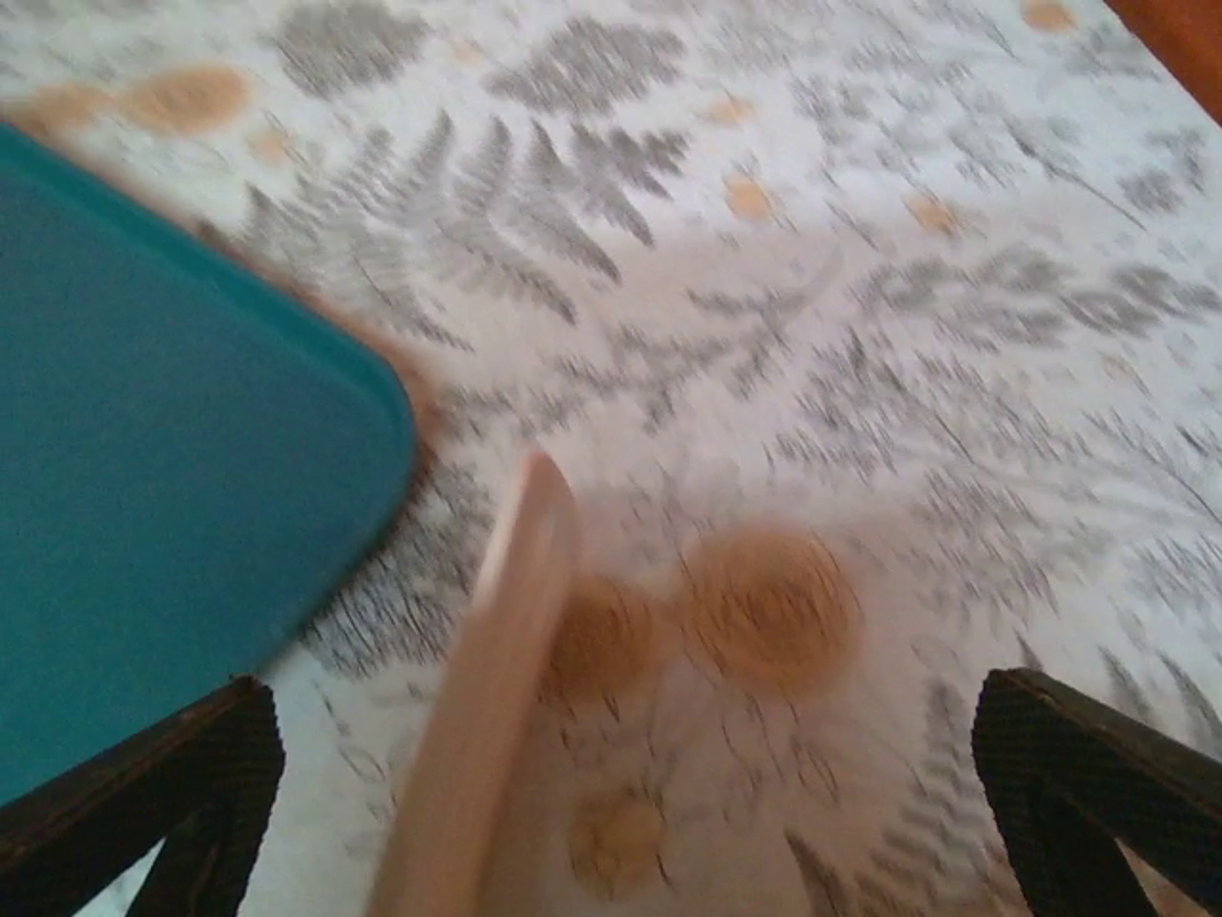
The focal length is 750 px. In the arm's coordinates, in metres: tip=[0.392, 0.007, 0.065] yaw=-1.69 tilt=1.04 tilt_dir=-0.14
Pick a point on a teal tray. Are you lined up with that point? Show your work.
Teal tray: pixel (210, 449)
Spot straight below the gripper: (618, 789)
Gap right in the picture ≈ -0.095 m
Gap up in the picture ≈ 0.074 m
Picture right, in the arm's axes = (cos(yaw), sin(yaw)) = (cos(-1.69), sin(-1.69)) = (-0.119, -0.993)
Picture up, in the arm's axes = (-sin(yaw), cos(yaw)) = (0.993, -0.119)
Move = gap right * picture right + gap up * picture up = -0.095 * (-0.119, -0.993) + 0.074 * (0.993, -0.119) = (0.085, 0.086) m
Target = tip + move = (0.392, 0.007) + (0.085, 0.086) = (0.477, 0.093) m
Distance to move = sqrt(0.085^2 + 0.086^2) = 0.121 m
Lined up (within 0.02 m)? 0.121 >= 0.02, so no
